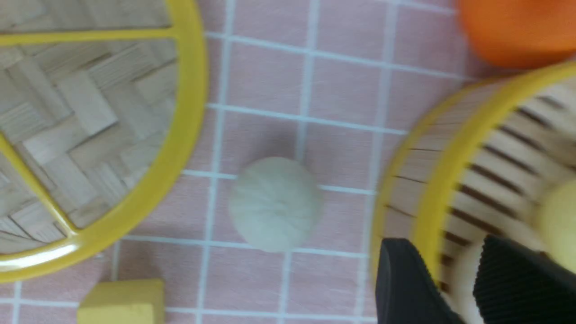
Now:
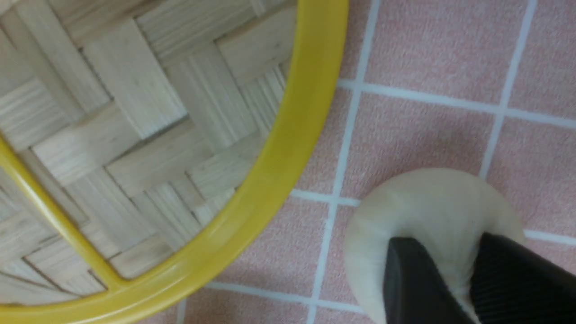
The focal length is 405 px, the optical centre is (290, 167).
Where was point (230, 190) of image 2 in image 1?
[145, 166]
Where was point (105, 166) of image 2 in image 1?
[67, 152]
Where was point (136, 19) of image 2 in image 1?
[87, 70]
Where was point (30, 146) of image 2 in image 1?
[21, 141]
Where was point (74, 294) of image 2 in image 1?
[42, 242]
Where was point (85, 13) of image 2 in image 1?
[59, 66]
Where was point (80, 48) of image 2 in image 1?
[54, 85]
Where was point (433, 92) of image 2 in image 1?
[264, 108]
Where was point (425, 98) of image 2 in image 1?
[261, 112]
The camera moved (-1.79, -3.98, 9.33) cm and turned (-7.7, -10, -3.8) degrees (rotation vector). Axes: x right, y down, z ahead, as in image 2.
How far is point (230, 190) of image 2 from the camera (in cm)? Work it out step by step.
In image 1: (145, 166)
Lens distortion: small
With the camera's turn undone = (145, 166) rotated by (7.7, 10, 3.8) degrees = (222, 105)
Disparity in y = 105 − 190 = -85 px
Pixels from centre = 105 − 167 = -62 px
Depth = (focal length × move down − pixels from centre × move ahead) / disparity = (405 × (-3.98) − (-62) × 9.33) / (-85) = (-1611.9 − (-578.46)) / (-85) = -1033.44 / (-85) = 12.2 cm
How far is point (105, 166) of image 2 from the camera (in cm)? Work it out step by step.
In image 1: (67, 152)
Lens distortion: small
With the camera's turn undone = (67, 152) rotated by (7.7, 10, 3.8) degrees = (152, 88)
Disparity in y = 88 − 166 = -78 px
Pixels from centre = 88 − 167 = -79 px
Depth = (focal length × move down − pixels from centre × move ahead) / disparity = (405 × (-3.98) − (-79) × 9.33) / (-78) = (-1611.9 − (-737.07)) / (-78) = -874.83 / (-78) = 11.2 cm
